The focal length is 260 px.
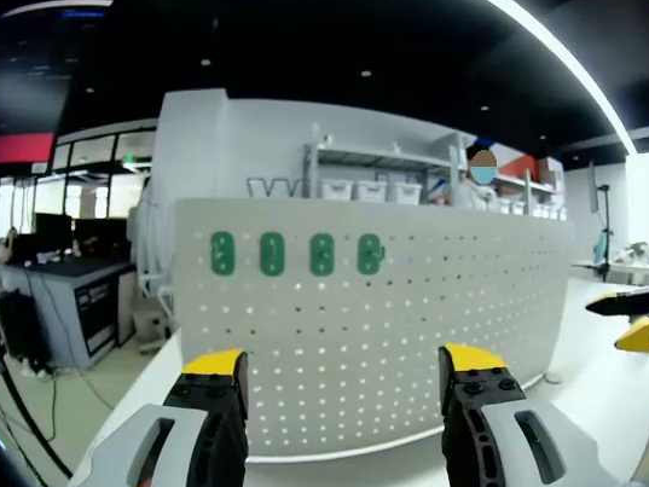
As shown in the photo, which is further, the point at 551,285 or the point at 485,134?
the point at 485,134

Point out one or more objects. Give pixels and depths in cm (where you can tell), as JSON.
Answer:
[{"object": "white table", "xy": [348, 480]}, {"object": "white perforated mounting plate", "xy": [433, 323], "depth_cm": 29.9}]

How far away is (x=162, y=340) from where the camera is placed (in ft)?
5.740

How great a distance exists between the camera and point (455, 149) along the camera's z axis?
2.373m

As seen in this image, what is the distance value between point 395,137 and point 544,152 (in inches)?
124.91

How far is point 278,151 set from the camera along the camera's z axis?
103.74 inches

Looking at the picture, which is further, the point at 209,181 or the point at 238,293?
the point at 209,181

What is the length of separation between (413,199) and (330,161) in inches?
36.02

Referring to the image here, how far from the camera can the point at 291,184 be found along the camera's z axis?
2.682 meters

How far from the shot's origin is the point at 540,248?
0.337m

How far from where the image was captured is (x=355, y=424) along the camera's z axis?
11.47 inches

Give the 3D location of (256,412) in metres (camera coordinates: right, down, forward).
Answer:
(-0.088, 0.214, 0.266)

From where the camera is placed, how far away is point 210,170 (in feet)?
7.585

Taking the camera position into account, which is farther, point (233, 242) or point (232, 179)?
point (232, 179)

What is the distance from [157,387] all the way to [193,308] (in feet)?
1.191

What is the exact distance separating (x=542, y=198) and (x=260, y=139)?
14.910 ft

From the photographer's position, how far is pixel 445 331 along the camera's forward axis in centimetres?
30.4

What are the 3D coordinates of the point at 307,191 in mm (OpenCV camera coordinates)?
(-181, -544, 2662)
